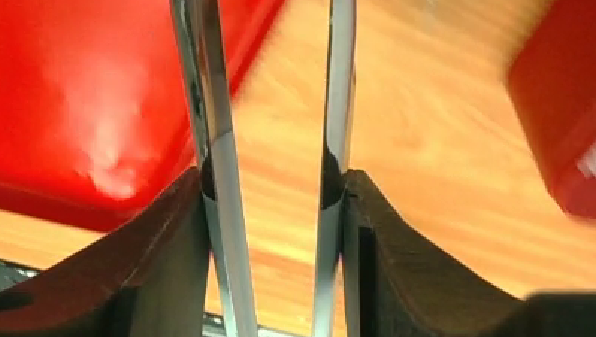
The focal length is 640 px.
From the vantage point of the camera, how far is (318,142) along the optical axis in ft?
0.904

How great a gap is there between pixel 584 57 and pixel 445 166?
9.8cm

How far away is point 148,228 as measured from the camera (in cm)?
10.5

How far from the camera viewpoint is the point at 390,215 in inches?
4.42

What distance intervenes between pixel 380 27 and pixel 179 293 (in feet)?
0.490

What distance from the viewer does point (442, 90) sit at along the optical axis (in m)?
0.255

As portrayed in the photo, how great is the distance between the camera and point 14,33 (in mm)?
223

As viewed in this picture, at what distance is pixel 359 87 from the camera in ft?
0.826

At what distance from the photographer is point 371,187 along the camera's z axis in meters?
0.129

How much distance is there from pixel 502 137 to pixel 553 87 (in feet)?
0.205

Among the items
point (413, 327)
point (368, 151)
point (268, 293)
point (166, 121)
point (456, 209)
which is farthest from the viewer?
point (268, 293)

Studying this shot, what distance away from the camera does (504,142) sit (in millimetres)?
280

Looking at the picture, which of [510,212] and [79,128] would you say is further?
[510,212]

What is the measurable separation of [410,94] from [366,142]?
32mm

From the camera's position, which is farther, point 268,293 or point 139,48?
point 268,293

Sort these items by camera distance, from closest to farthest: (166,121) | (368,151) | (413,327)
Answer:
(413,327) → (166,121) → (368,151)

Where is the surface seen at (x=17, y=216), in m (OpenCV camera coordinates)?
(-0.132, 0.022, 0.307)

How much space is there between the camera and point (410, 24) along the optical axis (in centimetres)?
23.0

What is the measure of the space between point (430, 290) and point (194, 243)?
0.176 ft

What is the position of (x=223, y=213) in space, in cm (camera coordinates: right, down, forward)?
(-1.5, 0.9, 13.1)

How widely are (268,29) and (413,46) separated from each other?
5.6 cm

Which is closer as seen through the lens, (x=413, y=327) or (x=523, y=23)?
(x=413, y=327)

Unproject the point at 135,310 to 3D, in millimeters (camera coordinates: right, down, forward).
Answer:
(-20, 17, 80)
